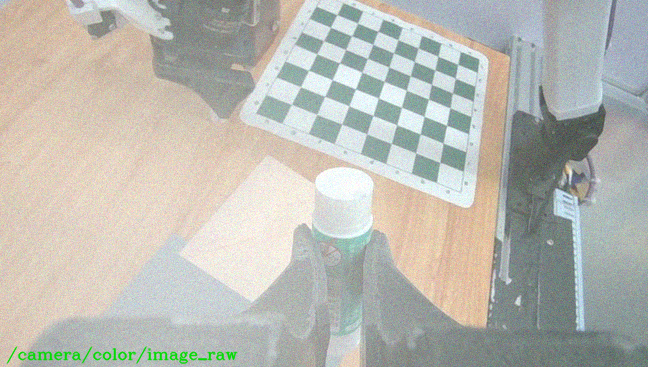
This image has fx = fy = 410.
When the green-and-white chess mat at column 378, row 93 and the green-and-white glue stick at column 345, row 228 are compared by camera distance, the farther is the green-and-white chess mat.
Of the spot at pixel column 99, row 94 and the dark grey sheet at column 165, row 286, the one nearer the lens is the dark grey sheet at column 165, row 286.
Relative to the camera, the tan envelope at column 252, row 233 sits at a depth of 46 cm.
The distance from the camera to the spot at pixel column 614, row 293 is 51 cm.
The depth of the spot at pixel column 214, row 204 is 47 cm.
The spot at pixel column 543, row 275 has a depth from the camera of 51 cm.
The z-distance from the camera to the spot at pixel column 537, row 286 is 50 cm.
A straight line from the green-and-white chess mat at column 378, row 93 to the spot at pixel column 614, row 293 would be 43 cm long.
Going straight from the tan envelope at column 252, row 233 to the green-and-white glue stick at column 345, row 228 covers 35 cm.
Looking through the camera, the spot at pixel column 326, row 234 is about 12 cm away.
